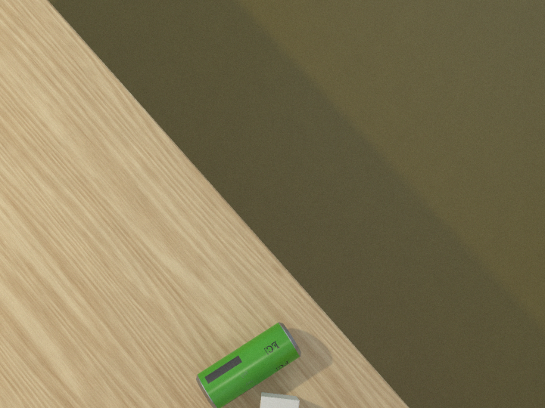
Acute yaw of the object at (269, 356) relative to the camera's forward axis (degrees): 54
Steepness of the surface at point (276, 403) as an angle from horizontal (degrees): 0
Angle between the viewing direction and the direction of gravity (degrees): 11
